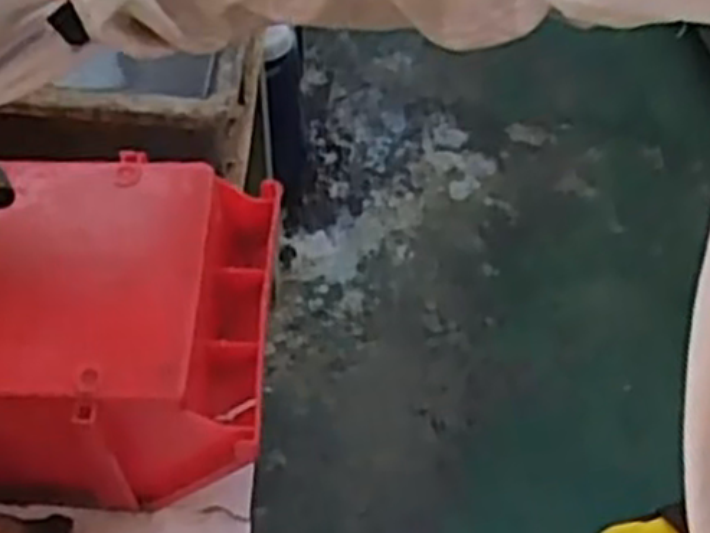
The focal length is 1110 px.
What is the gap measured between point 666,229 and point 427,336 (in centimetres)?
39.8

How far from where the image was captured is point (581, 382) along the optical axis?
5.062 feet

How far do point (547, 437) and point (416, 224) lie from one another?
381 mm

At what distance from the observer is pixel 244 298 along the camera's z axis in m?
0.56

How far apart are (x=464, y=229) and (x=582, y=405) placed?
320 mm

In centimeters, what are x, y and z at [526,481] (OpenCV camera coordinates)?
(21.9, 27.9, 145.1)

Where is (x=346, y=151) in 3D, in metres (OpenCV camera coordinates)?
(-0.016, -0.180, 1.751)

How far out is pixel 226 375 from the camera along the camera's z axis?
0.55m

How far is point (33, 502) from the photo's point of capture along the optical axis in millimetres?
584

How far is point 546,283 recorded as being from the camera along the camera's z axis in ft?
5.34

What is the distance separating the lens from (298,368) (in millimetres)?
1537

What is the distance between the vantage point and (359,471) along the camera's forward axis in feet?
4.74

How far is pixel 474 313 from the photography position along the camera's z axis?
1.60 meters

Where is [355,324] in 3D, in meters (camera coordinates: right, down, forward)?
(-0.002, 0.083, 1.585)

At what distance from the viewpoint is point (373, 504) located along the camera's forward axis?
142.8 cm
